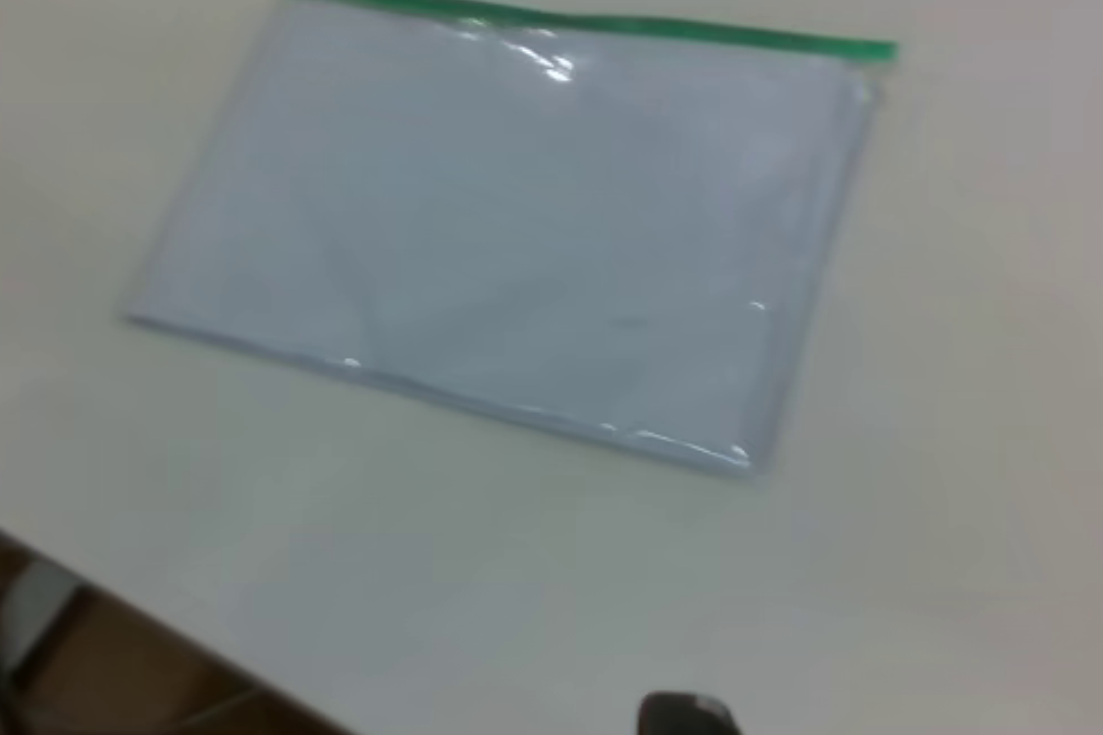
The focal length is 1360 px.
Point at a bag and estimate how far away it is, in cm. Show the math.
Position in the image: (523, 202)
Opposite edges: (222, 113), (822, 263)
Span in the image = sqrt((822 - 222)^2 + (263 - 113)^2) = 618 px
Real span: about 30.8 cm
Distance from the camera = focal length * real span / span in the image = 1360 * 30.8 / 618 = 67.8 cm
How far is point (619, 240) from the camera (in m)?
0.635
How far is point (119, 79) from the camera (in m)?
0.723
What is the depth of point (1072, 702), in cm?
51.8
